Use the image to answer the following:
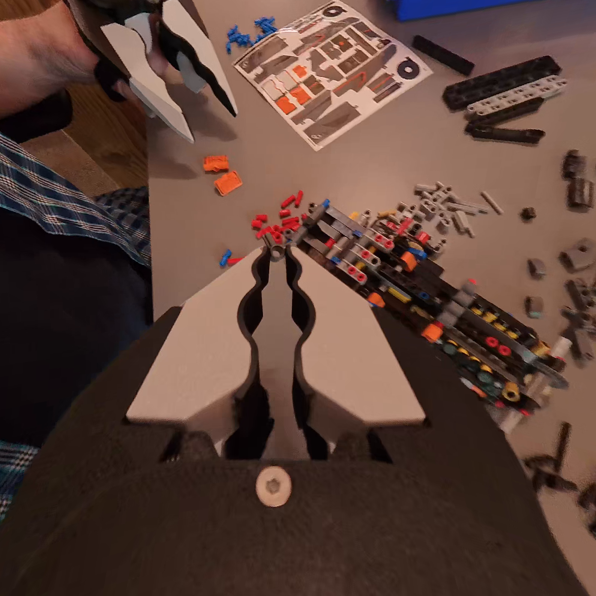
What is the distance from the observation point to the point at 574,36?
304mm

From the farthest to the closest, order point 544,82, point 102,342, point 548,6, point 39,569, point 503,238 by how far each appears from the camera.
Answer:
point 548,6 > point 544,82 > point 503,238 > point 102,342 > point 39,569

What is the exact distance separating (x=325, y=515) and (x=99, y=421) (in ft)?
0.156

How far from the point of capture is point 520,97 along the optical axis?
28.1 centimetres

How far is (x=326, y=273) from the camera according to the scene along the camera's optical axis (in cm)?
11.1

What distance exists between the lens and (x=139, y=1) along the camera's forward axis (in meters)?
0.226

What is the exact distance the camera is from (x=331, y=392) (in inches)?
2.81

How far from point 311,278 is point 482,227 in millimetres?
219

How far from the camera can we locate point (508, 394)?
0.662 ft

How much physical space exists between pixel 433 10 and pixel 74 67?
0.377m

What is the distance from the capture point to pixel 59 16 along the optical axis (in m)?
0.241

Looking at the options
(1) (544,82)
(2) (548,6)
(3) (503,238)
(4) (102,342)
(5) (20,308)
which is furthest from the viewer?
(2) (548,6)

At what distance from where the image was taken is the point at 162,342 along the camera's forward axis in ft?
0.263

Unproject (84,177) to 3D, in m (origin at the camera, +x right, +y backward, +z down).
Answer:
(-0.921, -1.198, -0.522)

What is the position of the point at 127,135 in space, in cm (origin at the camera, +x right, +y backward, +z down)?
(-38.6, -62.8, -36.9)

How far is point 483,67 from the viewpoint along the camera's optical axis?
0.302m

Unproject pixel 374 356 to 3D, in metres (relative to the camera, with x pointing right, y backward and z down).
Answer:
(0.019, -0.081, 0.015)

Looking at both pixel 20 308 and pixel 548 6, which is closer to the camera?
pixel 20 308

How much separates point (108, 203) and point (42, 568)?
42.6 cm

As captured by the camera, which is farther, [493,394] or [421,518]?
[493,394]

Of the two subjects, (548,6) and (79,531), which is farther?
(548,6)

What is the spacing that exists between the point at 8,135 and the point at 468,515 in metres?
0.499

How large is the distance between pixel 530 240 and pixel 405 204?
101 mm
